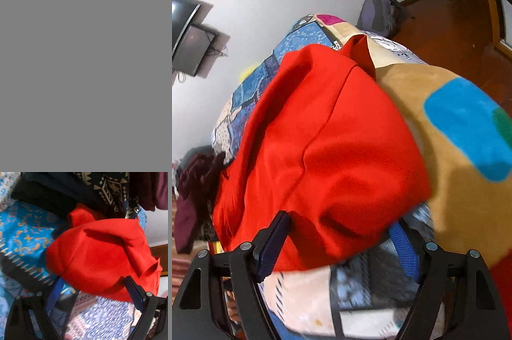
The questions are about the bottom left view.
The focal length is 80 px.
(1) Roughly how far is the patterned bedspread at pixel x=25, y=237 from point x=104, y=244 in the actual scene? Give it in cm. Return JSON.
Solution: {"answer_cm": 12.7}
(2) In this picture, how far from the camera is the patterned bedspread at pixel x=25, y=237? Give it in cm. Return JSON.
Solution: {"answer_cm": 11.3}
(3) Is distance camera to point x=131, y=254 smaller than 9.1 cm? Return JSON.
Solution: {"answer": false}
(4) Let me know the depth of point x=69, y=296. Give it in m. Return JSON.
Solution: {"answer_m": 0.150}
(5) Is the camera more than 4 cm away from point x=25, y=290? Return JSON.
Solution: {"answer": true}
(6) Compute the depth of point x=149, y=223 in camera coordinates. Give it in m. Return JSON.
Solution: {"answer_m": 1.163}
